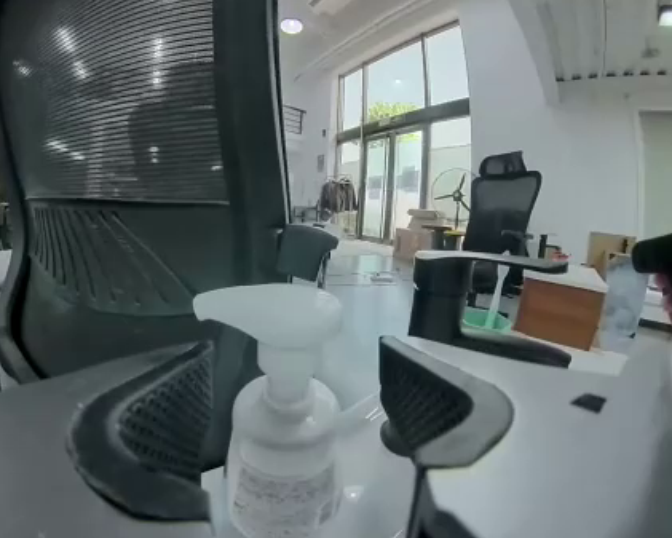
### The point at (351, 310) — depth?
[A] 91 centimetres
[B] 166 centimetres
[B]

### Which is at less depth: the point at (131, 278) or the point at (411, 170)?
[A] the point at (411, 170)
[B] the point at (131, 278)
[B]

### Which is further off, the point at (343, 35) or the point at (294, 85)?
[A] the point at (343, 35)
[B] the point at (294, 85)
[B]

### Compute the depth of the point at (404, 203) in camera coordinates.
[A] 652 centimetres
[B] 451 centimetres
[B]

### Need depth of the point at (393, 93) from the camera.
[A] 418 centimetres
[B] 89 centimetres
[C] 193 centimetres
[A]

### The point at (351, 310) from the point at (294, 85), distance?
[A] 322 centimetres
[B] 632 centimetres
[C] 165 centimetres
[B]

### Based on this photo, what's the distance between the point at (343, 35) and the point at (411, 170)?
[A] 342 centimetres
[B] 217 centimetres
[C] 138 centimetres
[A]

